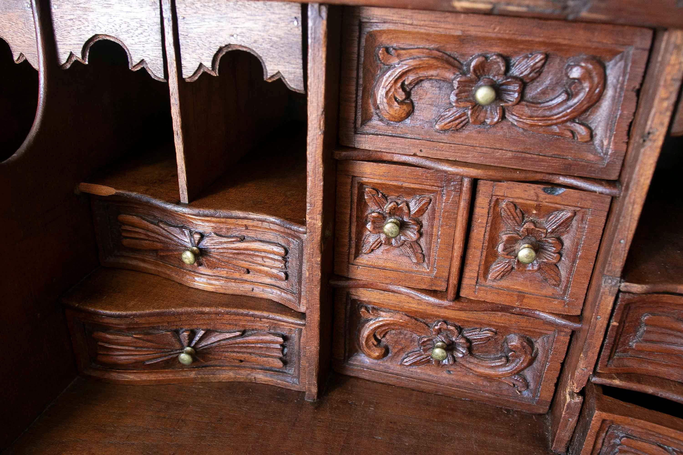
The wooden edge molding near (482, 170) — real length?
Around 9.1 inches.
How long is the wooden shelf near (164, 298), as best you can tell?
Around 9.0 inches.
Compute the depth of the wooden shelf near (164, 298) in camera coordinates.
Around 29.4 inches.
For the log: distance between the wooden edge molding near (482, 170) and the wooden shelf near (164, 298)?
Around 12.8 inches.
